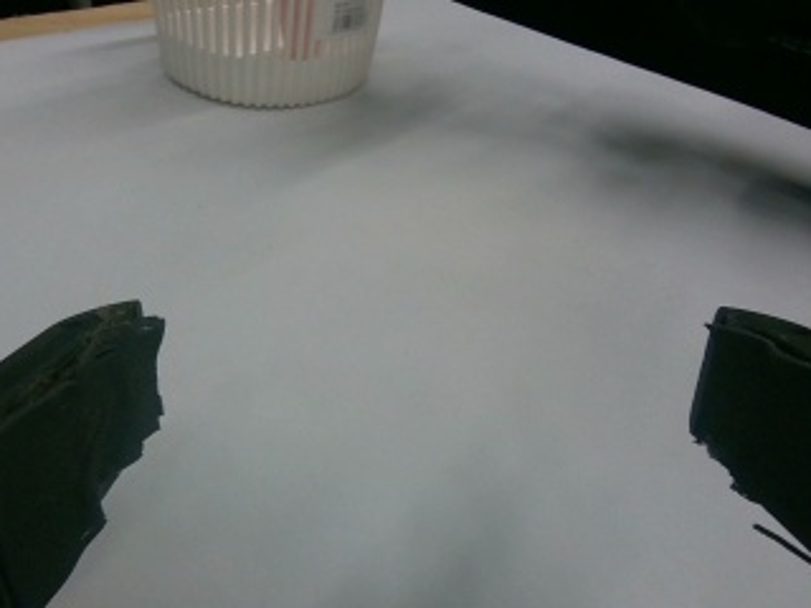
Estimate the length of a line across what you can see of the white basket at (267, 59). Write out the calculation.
Physical size ≈ 13.5 cm
Opposite edges: (160, 54), (371, 54)
Size in pixels = 371 − 160 = 211 px
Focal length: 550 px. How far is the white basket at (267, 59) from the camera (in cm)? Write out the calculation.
Distance from the camera = focal length × physical size ÷ size in pixels = 550 × 13.5 ÷ 211 = 35.2 cm
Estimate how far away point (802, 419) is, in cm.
7.0
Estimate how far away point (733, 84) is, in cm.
56.1
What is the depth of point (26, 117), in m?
0.297
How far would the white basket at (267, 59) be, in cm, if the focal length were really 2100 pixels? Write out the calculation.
Distance from the camera = focal length × physical size ÷ size in pixels = 2100 × 13.5 ÷ 211 = 134.4 cm
